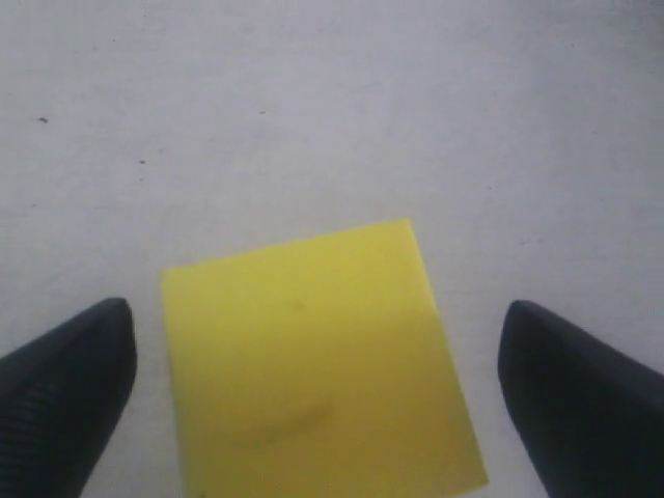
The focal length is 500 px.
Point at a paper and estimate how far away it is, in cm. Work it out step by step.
Pixel: (316, 388)
Edge pixels: (176, 409), (450, 352)
Size in the image = √((450 - 176)² + (409 - 352)²) = 280 px
Real size ≈ 6.0 cm
Depth = focal length · real size / size in the image = 500 · 6.0 / 280 = 10.7 cm
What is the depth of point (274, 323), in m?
0.11
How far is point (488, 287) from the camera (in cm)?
18.2
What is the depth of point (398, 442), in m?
0.11
